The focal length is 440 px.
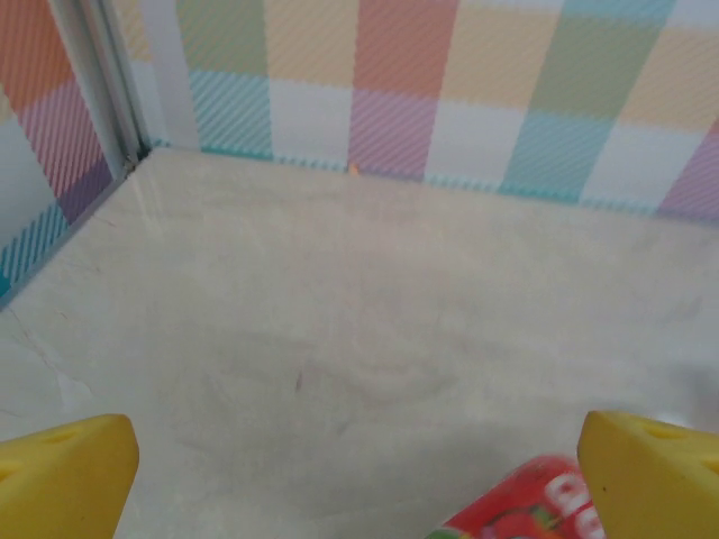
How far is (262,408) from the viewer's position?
273 millimetres

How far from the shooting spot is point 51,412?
26.1 cm

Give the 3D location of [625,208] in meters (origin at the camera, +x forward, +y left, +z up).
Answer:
(0.489, -0.304, 0.070)

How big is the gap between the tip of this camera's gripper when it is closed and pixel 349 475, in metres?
0.17

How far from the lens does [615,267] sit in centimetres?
39.2

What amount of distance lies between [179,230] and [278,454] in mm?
222

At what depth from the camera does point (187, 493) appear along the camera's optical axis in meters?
0.23

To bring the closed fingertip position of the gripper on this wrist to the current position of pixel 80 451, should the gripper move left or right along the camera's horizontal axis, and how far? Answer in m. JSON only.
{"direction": "left", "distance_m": 0.048}

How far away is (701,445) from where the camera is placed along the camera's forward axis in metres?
0.07

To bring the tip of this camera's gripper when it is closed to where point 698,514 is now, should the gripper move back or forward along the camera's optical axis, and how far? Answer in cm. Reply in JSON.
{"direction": "back", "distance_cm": 2.9}

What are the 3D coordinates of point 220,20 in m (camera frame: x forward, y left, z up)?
(0.416, 0.126, 0.238)

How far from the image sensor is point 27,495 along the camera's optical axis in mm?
64

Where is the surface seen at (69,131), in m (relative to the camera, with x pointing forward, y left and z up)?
(0.429, 0.279, 0.137)

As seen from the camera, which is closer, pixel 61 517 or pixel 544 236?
pixel 61 517

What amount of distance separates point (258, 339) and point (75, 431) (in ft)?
0.76

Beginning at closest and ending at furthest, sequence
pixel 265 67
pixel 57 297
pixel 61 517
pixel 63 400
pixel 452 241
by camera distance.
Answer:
pixel 61 517 < pixel 63 400 < pixel 57 297 < pixel 452 241 < pixel 265 67

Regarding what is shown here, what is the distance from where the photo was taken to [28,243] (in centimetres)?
39.6

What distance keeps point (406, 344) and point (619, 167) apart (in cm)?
32.5

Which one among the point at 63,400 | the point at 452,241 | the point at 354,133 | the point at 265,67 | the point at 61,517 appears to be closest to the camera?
the point at 61,517

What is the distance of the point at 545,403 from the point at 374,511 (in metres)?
0.13

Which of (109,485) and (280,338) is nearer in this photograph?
(109,485)

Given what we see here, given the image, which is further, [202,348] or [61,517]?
[202,348]

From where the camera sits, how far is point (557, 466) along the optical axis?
0.21 meters

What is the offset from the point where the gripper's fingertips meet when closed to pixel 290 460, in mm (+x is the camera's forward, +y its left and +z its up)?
(159, 37, -74)

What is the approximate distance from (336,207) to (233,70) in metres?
0.18

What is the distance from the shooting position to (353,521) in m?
0.23

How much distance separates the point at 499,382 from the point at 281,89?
0.35 metres
